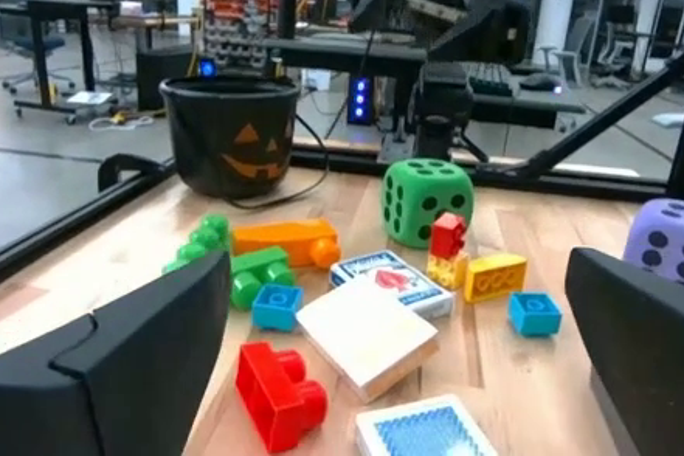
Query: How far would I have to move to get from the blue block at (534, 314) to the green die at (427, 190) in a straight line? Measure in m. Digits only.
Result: 0.166
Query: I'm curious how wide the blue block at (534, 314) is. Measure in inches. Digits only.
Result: 1.6
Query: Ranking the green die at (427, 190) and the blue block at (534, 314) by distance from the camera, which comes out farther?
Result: green die
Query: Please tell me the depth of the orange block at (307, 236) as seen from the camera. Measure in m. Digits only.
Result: 0.494
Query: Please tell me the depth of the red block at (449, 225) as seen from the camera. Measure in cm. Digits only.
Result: 45.5
